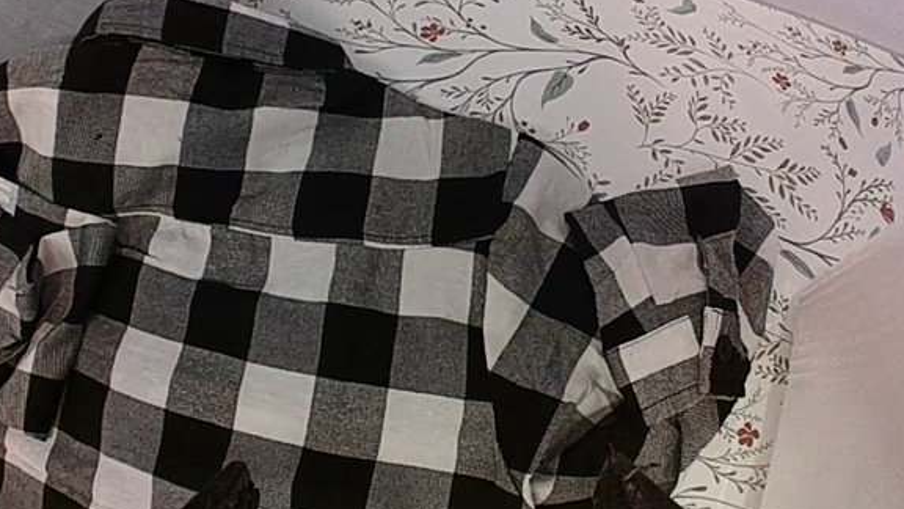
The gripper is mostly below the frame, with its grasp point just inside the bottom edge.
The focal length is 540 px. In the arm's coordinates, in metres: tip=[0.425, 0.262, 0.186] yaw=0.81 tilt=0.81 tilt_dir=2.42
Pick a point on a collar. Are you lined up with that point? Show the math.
Collar: at (201, 24)
Going straight down, the gripper lands at: (438, 440)
Error right in the picture ≈ -0.127 m
Error up in the picture ≈ 0.217 m
Picture right, in the arm's axes = (cos(yaw), sin(yaw)) = (cos(0.81), sin(0.81)) = (0.689, 0.724)
Picture up, in the arm's axes = (-sin(yaw), cos(yaw)) = (-0.724, 0.689)
Move = error right · picture right + error up · picture up = -0.127 · (0.689, 0.724) + 0.217 · (-0.724, 0.689) = (-0.245, 0.058) m
New position = tip + move = (0.425, 0.262) + (-0.245, 0.058) = (0.180, 0.320) m
Length of the move = √((-0.245)² + 0.058²) = 0.252 m
Lined up (within 0.02 m)? 0.252 ≥ 0.02, so no
